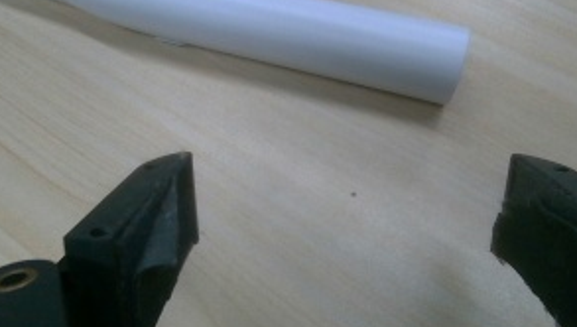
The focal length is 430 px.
Question: Could you estimate how far the spot at pixel (353, 0) is from the camera? Round it. Spell it out.
Answer: Eighteen centimetres.

Question: What depth would a depth sensor at the camera report for the spot at pixel (436, 203)? Round it. Spell it out.
Answer: Fourteen centimetres.

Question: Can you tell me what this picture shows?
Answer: A smooth, white, rod-shaped object lies on a pale wood-look surface, with two black gripper fingers in the foreground.

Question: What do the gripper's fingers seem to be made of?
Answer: They look like they are made of a dark, hard plastic or rubber-like material.

Question: need distance the spot at pixel (243, 160) to the spot at (217, 20)
Round it. Spell it out.
Answer: Five centimetres.

Question: The spot at (217, 20) and the spot at pixel (241, 310): which of them is farther from the lens?
Answer: The spot at (217, 20).

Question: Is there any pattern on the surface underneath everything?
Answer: Yes, it has faint streaks of wood grain running across it.

